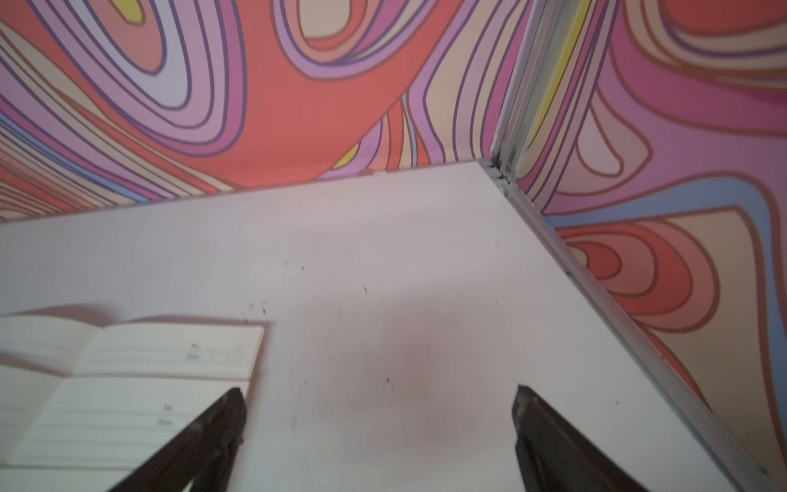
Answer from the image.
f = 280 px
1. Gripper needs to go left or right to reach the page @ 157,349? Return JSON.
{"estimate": "left"}
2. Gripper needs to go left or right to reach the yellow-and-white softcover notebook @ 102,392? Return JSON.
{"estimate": "left"}
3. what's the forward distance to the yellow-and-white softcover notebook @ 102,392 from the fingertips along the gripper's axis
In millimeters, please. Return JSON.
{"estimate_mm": 76}
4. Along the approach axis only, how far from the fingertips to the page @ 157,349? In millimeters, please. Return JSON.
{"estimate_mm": 107}
